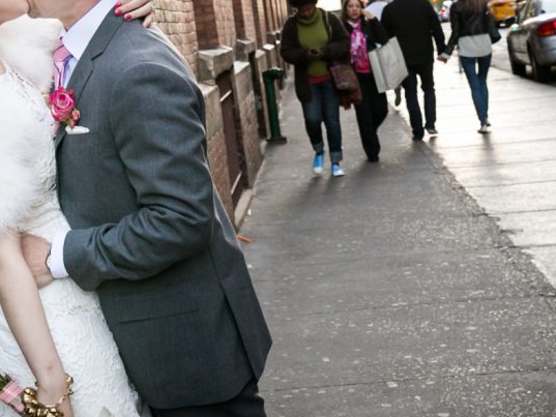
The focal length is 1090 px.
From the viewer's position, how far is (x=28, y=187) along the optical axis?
2535 mm

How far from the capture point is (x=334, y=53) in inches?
451

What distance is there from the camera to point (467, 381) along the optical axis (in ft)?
16.5

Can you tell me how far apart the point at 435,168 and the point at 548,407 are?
686cm

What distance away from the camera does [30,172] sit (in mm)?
2549

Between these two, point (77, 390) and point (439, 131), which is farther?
point (439, 131)

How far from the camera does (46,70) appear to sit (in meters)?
2.97

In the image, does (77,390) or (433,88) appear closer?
(77,390)

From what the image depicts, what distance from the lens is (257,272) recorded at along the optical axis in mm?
7613

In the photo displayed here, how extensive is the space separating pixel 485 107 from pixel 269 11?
11348 mm

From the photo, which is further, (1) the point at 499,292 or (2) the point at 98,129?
(1) the point at 499,292

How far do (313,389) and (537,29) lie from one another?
16.0 metres

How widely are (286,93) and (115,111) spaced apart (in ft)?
77.7

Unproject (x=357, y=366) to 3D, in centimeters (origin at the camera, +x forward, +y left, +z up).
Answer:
(539, -39, -78)

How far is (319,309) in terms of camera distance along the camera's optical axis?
646 centimetres

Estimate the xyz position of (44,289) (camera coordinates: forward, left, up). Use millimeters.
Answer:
(2642, 568, -196)

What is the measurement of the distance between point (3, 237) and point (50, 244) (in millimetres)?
141

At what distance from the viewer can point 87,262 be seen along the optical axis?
2554 mm

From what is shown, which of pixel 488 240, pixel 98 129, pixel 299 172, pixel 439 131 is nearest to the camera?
pixel 98 129

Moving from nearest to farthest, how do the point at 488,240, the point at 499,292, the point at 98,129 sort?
the point at 98,129, the point at 499,292, the point at 488,240

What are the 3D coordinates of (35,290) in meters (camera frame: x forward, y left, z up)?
(2.56, 0.57, -0.19)

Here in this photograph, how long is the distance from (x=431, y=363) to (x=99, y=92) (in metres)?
3.14

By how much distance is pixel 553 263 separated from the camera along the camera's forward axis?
6.93m
